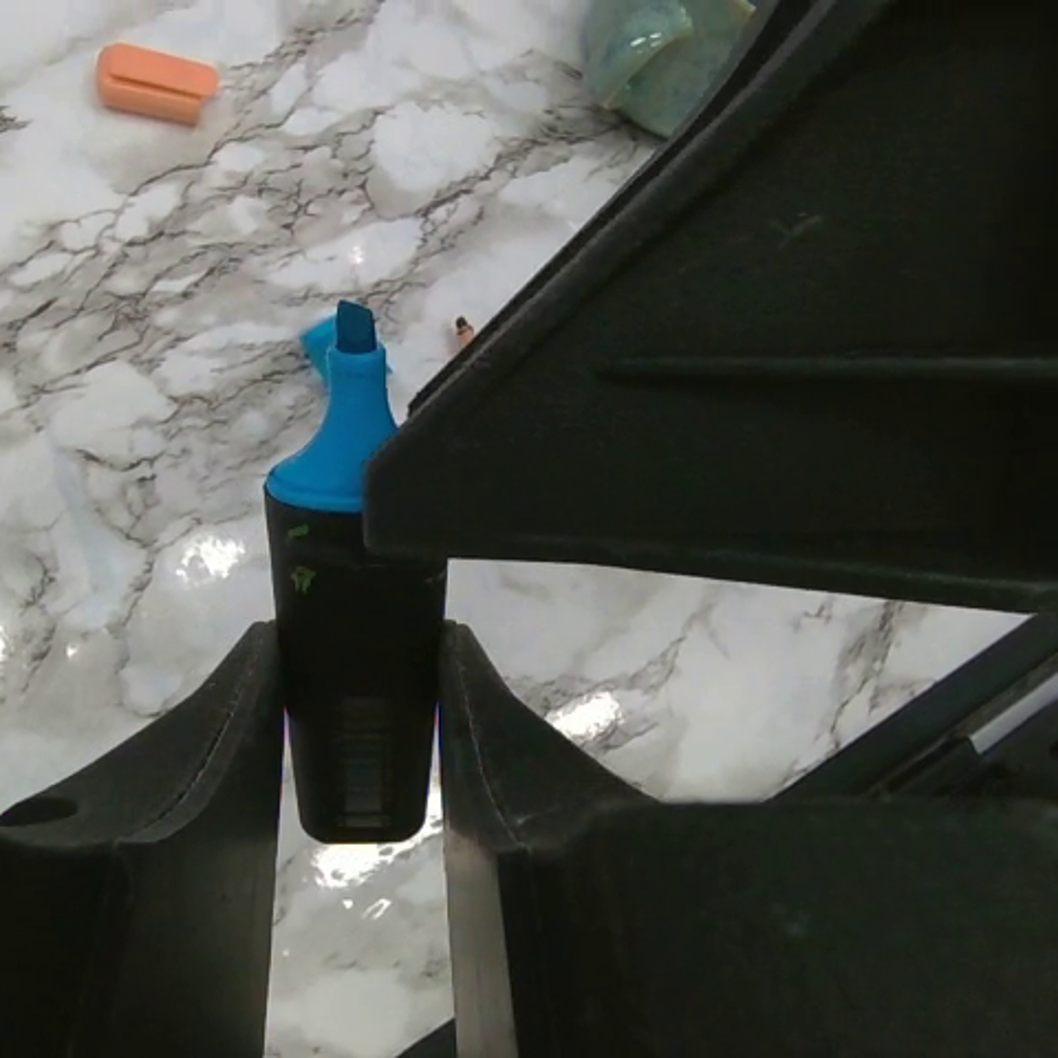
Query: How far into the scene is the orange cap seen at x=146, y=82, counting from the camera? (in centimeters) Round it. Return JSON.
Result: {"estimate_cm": 33}
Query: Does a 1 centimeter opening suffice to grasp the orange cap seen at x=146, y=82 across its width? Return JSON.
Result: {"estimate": false}
